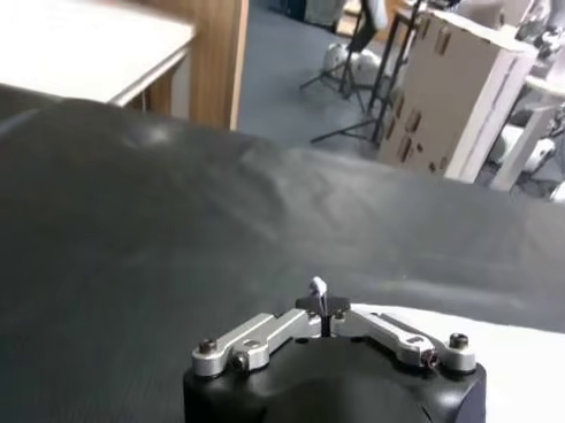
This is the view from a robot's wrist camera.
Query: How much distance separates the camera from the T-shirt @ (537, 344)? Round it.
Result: The depth is 0.26m.
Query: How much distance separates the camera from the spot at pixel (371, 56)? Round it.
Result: The depth is 3.35m.
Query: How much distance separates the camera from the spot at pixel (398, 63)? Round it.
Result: The depth is 2.00m.
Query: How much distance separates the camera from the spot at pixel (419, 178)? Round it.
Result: The depth is 0.43m.
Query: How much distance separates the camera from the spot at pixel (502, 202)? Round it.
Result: The depth is 0.42m.
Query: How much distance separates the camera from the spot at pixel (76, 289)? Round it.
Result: The depth is 0.23m.
